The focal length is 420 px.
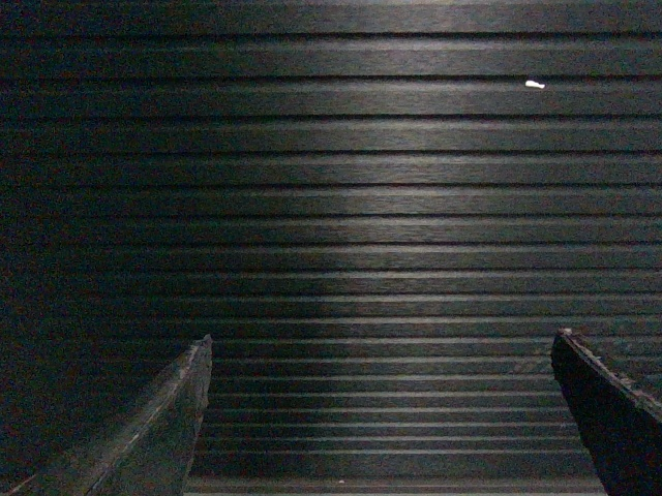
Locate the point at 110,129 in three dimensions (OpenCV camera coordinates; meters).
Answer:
(-0.145, -0.080, 0.259)

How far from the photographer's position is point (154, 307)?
0.322 meters

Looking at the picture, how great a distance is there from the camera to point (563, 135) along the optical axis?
0.261 metres

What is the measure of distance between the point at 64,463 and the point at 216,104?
0.749ft

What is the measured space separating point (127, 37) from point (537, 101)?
245 millimetres

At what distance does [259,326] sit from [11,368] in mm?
214

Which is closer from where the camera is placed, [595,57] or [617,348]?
[595,57]

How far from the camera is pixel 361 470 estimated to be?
1.366ft

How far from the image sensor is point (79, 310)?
322 mm

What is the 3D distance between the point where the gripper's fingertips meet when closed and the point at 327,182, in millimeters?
190

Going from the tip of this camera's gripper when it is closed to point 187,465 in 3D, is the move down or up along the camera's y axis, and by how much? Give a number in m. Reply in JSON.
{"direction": "down", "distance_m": 0.022}

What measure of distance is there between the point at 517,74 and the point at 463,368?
0.769 ft

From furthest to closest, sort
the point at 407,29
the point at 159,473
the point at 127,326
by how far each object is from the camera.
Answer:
the point at 127,326
the point at 407,29
the point at 159,473

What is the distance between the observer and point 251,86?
9.78 inches

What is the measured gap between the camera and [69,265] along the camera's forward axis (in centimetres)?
30.4

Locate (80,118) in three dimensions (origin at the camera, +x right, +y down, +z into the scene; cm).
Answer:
(-16.2, -8.6, 25.6)

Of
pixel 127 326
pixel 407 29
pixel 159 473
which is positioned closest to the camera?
pixel 159 473

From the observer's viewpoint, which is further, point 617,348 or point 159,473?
point 617,348

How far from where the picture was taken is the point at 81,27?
233 millimetres

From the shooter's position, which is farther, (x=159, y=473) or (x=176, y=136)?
(x=176, y=136)

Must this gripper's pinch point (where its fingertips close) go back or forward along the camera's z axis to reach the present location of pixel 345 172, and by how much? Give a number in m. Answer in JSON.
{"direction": "forward", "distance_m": 0.171}

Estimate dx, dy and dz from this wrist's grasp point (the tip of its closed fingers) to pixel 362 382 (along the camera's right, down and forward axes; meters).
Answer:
(0.011, 0.090, 0.266)

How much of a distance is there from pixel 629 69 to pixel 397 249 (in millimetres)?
176

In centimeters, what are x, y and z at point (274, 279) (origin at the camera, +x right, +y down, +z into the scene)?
(-4.9, 1.8, 31.4)

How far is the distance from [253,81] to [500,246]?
0.201 meters

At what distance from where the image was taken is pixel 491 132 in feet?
0.853

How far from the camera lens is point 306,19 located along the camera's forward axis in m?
0.231
